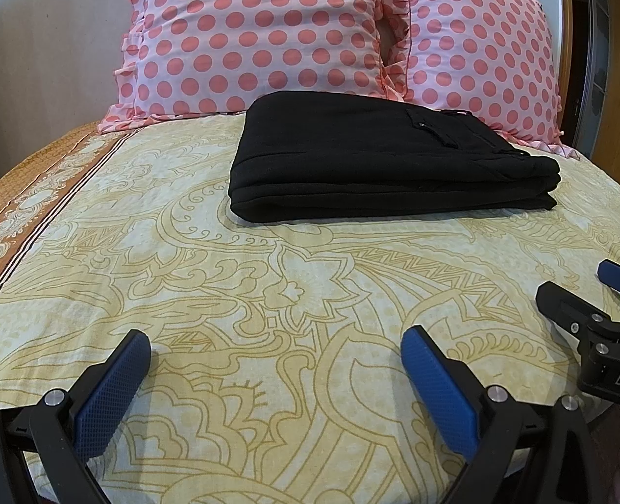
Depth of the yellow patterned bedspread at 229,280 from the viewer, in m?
0.146
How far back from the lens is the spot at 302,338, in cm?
12.3
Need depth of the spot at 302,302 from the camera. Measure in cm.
13.9
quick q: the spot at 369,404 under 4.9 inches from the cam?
yes
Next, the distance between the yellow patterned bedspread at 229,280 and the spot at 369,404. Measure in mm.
88
